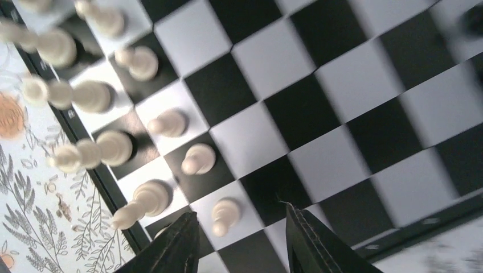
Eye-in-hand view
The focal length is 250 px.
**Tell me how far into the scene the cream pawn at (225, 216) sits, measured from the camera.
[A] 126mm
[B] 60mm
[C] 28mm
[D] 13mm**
[A]

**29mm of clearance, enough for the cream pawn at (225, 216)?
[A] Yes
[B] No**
[A]

